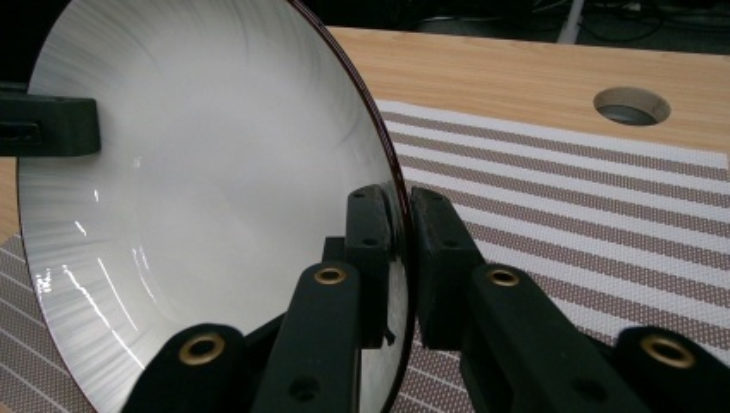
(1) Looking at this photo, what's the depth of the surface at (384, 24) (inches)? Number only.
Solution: 58.2
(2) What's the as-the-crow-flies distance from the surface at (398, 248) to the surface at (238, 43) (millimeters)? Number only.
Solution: 86
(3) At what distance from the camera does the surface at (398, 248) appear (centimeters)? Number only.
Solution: 9.4
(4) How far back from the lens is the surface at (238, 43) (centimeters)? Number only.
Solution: 12.3
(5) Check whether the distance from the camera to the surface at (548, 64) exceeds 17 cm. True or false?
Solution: True
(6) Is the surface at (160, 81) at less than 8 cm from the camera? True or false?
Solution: False
